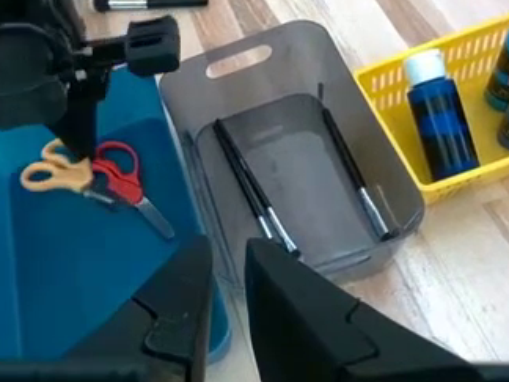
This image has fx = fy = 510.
How far apart are the fingertips and the blue tray at [52, 274]? About 363 millimetres straight-line.
